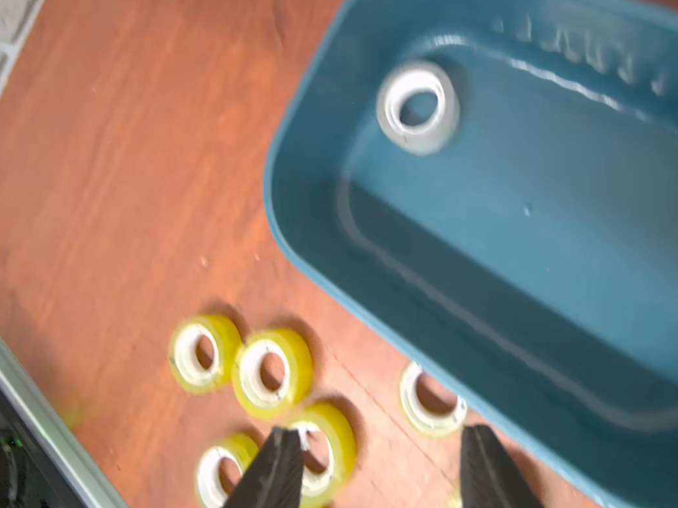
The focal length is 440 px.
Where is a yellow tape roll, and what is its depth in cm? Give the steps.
Pixel: (267, 405)
Opposite edges: (233, 382), (312, 366)
Size in the image = √((312 − 233)² + (382 − 366)²) = 81 px
Physical size ≈ 5.2 cm
Distance = focal length × physical size / size in the image = 440 × 5.2 / 81 = 28.2 cm
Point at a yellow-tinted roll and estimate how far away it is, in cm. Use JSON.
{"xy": [323, 419], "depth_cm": 25.4}
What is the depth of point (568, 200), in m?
0.232
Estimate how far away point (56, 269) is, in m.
0.368
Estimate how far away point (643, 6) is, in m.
0.175
